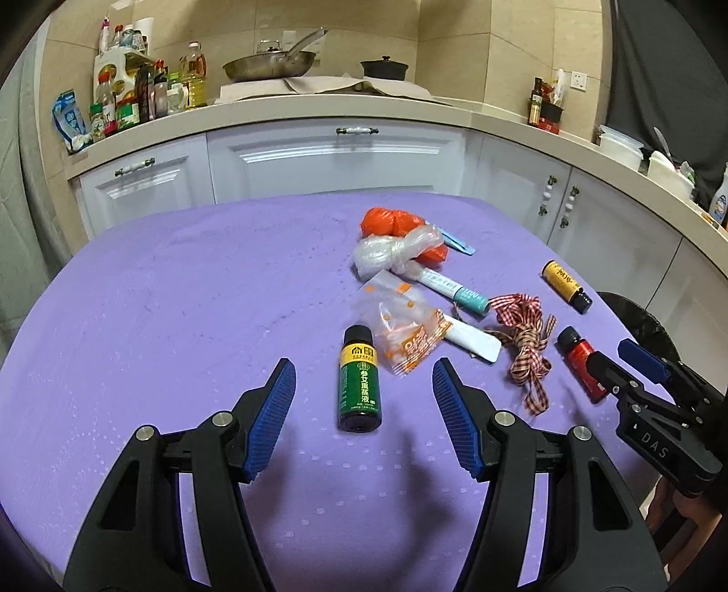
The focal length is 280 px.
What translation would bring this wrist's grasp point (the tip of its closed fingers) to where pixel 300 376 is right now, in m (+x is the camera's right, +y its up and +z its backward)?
(-0.043, -0.019, -0.045)

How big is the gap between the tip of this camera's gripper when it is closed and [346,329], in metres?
0.063

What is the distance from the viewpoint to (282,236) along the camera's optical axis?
320 millimetres

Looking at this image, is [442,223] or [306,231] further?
[442,223]

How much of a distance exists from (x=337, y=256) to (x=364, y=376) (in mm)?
162

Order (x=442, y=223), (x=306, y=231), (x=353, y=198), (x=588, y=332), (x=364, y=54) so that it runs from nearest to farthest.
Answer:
(x=588, y=332), (x=306, y=231), (x=442, y=223), (x=353, y=198), (x=364, y=54)

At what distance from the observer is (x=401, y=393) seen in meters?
0.171

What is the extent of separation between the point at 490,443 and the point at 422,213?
365 millimetres

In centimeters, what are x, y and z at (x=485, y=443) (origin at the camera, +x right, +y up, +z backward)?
(3.4, -4.3, -6.7)

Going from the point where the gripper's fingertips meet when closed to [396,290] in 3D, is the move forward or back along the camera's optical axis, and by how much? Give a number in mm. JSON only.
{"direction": "forward", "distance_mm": 56}

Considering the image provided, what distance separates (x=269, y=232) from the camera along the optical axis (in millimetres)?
329

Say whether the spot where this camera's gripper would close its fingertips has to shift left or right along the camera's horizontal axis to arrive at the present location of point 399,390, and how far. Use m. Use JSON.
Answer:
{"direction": "right", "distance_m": 0.022}

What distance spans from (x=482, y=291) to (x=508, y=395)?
0.115 metres

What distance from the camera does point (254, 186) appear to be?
656 millimetres

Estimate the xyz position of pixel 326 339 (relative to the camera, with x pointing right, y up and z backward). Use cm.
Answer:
(-2.8, -3.3, -20.2)

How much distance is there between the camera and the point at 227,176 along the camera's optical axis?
61.0 centimetres

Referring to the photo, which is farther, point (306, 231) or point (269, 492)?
point (306, 231)

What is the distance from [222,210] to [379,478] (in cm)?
41.4

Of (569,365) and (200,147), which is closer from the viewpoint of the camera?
(569,365)

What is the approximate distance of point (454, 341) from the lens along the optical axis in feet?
0.663

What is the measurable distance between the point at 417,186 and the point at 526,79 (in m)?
0.749

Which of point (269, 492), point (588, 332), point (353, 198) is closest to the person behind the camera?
point (269, 492)

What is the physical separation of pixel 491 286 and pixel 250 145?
0.637m

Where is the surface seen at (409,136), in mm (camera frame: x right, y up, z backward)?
(131, 469, -735)

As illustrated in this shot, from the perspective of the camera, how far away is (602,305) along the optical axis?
254mm

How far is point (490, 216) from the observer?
0.412 metres

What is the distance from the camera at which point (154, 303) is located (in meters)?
0.216
